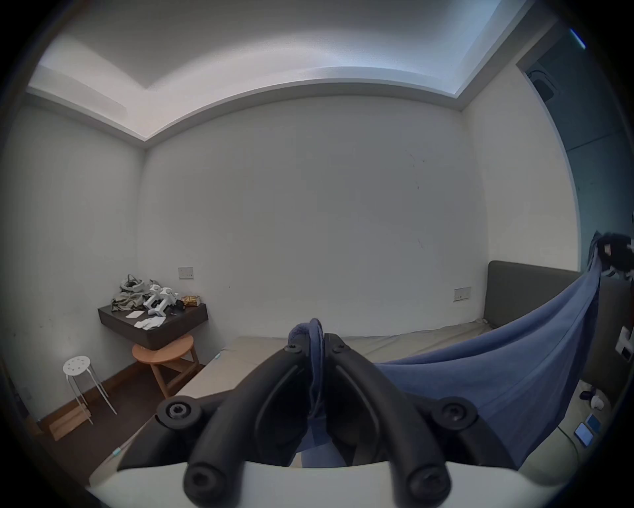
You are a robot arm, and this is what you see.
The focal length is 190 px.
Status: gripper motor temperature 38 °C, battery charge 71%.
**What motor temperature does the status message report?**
The reported gripper motor temperature is 38 °C.

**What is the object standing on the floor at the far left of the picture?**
It is a small white stool with a round seat and thin metal legs.

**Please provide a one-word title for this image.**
Bedroom

**What's the camera depth reading for the surface at [271, 99]?**
About 112.8 cm from the camera.

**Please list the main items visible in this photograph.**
Bed, headboard, blue cloth, gripper, two stools, cluttered wall shelf, wall sockets

